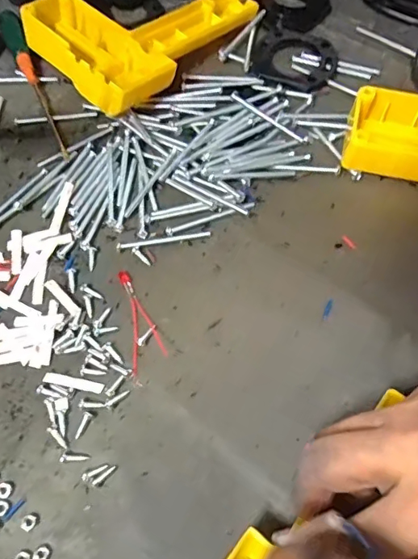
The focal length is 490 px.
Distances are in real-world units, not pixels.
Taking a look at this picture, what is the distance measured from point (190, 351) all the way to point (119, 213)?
99 millimetres

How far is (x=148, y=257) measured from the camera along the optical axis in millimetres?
292

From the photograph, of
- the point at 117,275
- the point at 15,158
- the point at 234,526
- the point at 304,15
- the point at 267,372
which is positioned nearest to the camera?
the point at 234,526

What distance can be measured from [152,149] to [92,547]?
238 millimetres

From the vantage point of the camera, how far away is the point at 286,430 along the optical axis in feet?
0.806

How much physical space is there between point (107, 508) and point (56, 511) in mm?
25

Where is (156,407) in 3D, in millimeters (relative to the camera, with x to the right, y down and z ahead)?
(-27, 67, 250)

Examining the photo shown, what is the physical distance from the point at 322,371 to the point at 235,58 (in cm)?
23.7

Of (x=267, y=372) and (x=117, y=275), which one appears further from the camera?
(x=117, y=275)

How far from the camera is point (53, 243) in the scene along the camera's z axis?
0.295 meters

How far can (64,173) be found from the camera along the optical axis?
1.046ft

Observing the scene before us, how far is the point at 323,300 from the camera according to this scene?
27.9 centimetres

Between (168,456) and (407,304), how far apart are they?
0.155 metres

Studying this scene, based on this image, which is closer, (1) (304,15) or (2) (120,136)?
(2) (120,136)

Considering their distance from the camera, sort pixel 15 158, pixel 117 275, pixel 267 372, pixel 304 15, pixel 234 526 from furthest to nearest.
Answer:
pixel 304 15 → pixel 15 158 → pixel 117 275 → pixel 267 372 → pixel 234 526

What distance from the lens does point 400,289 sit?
11.18 inches

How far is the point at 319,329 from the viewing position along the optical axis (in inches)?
10.74

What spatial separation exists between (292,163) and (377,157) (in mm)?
51

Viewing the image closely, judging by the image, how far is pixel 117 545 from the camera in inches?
8.58

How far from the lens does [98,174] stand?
1.035ft

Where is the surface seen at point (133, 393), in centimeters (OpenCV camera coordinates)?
(-4.0, 6.0, 25.2)

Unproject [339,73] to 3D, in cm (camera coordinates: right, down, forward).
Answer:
(9.2, -14.5, 36.6)
